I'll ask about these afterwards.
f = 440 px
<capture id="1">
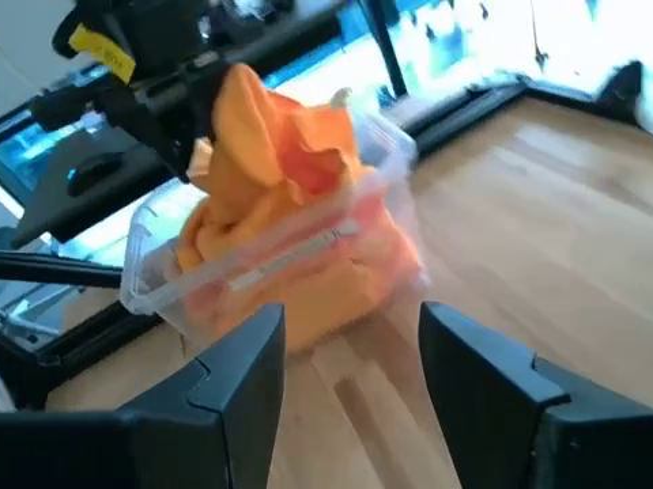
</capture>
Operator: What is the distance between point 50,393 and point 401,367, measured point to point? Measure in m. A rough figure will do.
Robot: ~0.45 metres.
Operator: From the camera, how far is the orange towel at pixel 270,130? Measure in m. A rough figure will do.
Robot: ~0.35 metres.
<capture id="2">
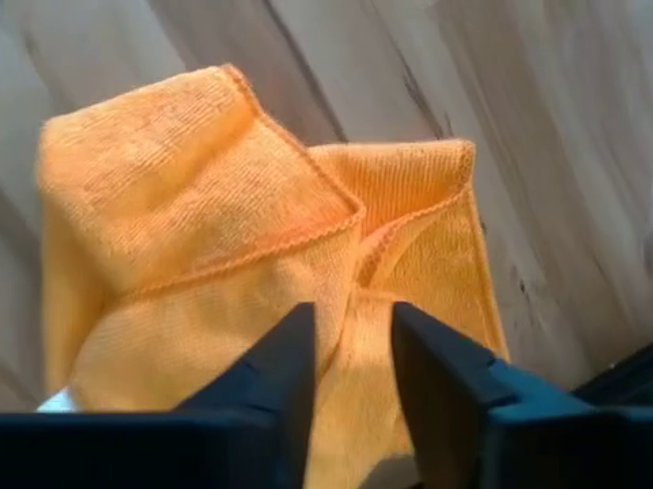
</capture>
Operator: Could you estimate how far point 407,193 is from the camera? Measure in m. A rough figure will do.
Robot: ~0.19 metres.
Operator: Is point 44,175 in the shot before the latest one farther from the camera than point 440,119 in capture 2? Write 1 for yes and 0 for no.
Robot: 1
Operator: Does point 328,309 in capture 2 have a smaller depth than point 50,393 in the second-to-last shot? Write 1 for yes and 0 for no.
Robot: 1
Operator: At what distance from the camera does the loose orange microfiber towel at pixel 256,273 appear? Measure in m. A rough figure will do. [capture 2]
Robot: ~0.16 metres.
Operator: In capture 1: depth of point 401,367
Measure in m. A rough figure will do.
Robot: ~0.37 metres.
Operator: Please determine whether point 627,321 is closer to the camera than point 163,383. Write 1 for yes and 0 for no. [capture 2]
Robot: 0
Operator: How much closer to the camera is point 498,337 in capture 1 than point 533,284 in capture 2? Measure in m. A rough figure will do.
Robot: 0.13 metres.
